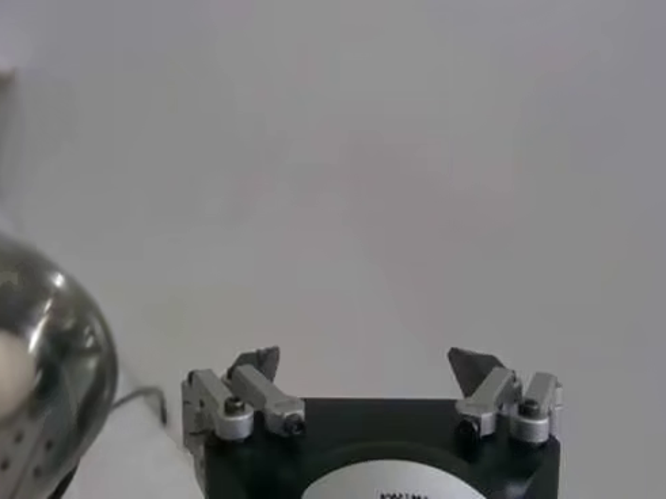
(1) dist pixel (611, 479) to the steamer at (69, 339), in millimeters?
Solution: Roughly 473 mm.
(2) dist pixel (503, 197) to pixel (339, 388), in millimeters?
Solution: Roughly 279 mm.
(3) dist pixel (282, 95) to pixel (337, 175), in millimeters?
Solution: Roughly 121 mm.
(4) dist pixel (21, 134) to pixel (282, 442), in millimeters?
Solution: Roughly 881 mm.
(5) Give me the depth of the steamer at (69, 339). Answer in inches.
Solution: Roughly 13.6 in.
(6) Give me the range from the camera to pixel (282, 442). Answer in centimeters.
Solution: Roughly 14.2 cm.
